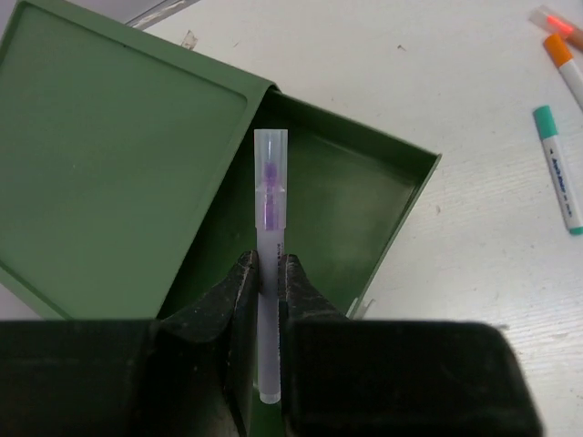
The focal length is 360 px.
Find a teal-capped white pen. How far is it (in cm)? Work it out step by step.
Location: (543, 116)
Endpoints: (541, 106), (578, 234)
Span in pixels = sqrt((578 - 541)^2 + (234 - 106)^2) = 133 px
Actual span ≈ 12.2 cm
Distance = focal length * actual span / span in pixels = 360 * 12.2 / 133 = 33.0 cm
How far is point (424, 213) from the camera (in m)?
0.362
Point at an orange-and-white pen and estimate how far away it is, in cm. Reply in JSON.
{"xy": [556, 45], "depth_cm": 33.2}
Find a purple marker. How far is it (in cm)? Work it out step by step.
Location: (270, 141)
Endpoints: (270, 129), (270, 403)
Span in pixels = 403 - 129 = 274 px
Actual span ≈ 11.8 cm
Distance = focal length * actual span / span in pixels = 360 * 11.8 / 274 = 15.5 cm
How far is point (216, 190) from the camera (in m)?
0.191
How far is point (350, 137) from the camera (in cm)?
21.3
